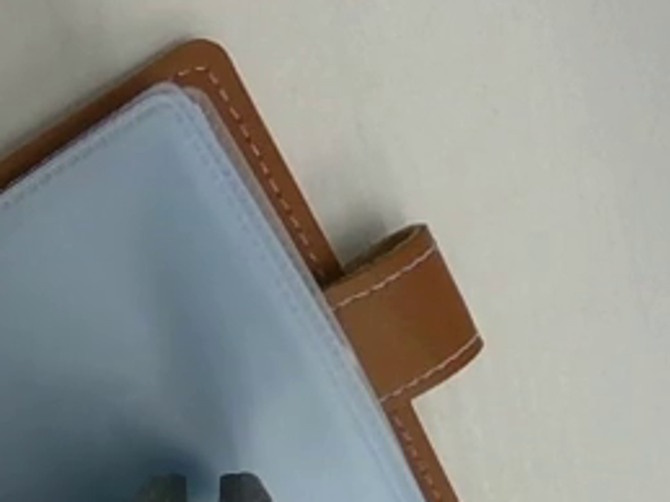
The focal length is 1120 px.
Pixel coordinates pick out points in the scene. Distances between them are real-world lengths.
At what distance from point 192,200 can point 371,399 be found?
4.0 centimetres

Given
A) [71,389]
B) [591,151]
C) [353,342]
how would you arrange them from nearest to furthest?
[71,389] < [353,342] < [591,151]

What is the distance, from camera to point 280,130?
164mm

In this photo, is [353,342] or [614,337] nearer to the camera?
[353,342]

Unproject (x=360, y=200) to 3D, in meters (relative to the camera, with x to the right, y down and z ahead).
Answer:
(0.003, -0.007, 0.173)

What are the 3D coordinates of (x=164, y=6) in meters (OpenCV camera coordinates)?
(-0.024, -0.033, 0.153)

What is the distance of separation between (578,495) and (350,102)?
0.083m

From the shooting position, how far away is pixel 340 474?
15.8cm

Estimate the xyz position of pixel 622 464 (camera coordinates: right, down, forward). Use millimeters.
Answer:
(52, 39, 207)

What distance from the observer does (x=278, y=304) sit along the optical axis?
15.1cm

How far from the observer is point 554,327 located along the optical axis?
19.7 centimetres

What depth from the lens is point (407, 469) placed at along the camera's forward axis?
176 millimetres

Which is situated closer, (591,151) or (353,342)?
(353,342)

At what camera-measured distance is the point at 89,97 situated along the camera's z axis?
0.481 ft

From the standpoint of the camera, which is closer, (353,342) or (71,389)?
(71,389)

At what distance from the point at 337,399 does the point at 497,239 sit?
0.047m

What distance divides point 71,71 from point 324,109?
40mm

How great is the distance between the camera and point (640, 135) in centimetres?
21.0

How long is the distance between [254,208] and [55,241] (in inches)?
1.09

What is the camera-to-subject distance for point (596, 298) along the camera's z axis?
0.203 meters

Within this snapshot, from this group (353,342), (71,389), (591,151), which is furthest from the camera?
(591,151)

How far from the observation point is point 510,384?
191 millimetres

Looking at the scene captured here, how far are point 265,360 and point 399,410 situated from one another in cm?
3.2
